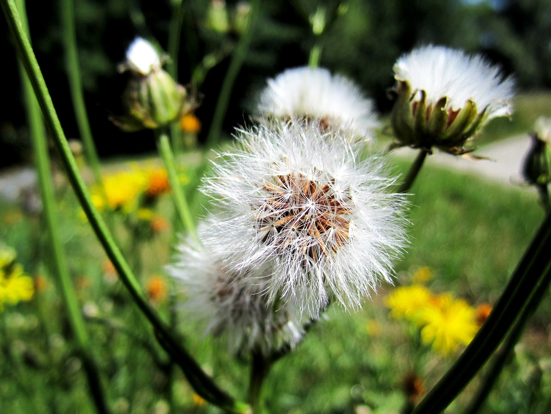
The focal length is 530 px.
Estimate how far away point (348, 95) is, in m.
0.113
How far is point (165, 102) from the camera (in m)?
0.101
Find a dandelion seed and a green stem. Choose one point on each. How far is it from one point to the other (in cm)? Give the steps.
Dandelion seed: pixel (307, 214), depth ≈ 8.2 cm
Green stem: pixel (175, 183), depth ≈ 10.1 cm
Offset in the image plane ≈ 2.5 cm
Depth offset = 10.1 - 8.2 = 1.9 cm
Distance = √(offset in the image plane² + depth offset²) = √(2.5² + 1.9²) = 3.1 cm
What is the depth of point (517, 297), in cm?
6.2
